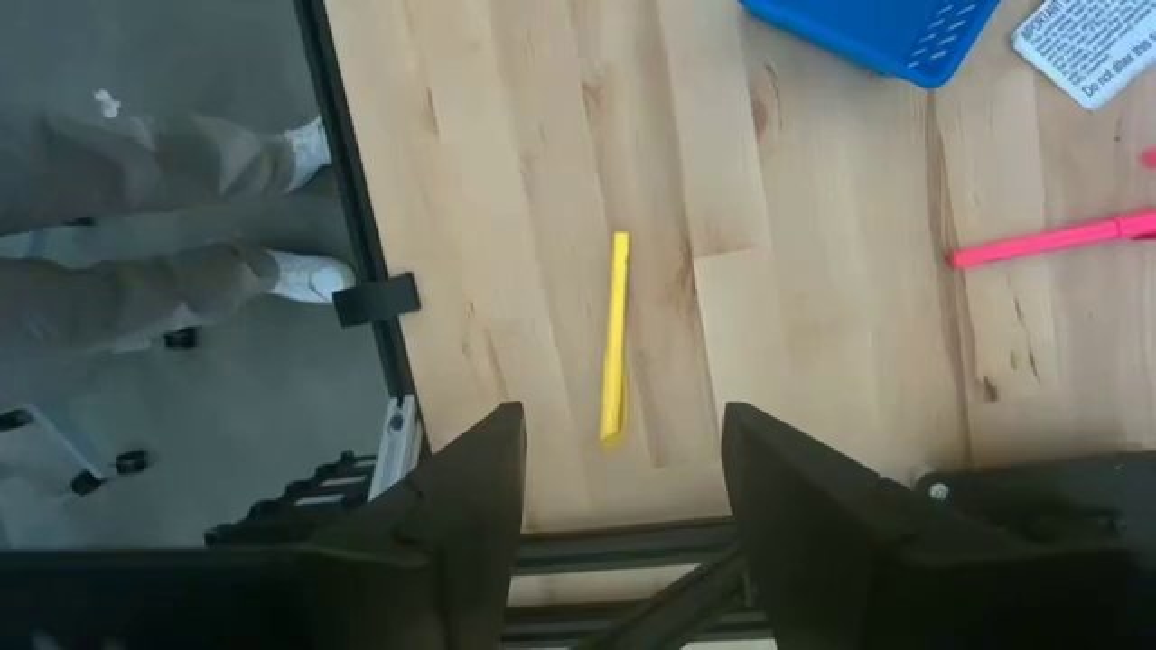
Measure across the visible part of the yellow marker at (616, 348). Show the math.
Real size ≈ 13.6 cm
Edge pixels: (611, 447), (623, 234)
Size in the image = sqrt((623 - 611)^2 + (447 - 234)^2) = 213 px
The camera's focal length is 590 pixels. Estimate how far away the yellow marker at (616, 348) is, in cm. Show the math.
Depth = focal length * real size / size in the image = 590 * 13.6 / 213 = 37.7 cm
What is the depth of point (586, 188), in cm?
35.5
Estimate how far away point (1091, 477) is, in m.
0.30
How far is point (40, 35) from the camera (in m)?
1.29
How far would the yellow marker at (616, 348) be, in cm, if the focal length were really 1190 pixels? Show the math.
Depth = focal length * real size / size in the image = 1190 * 13.6 / 213 = 76.0 cm
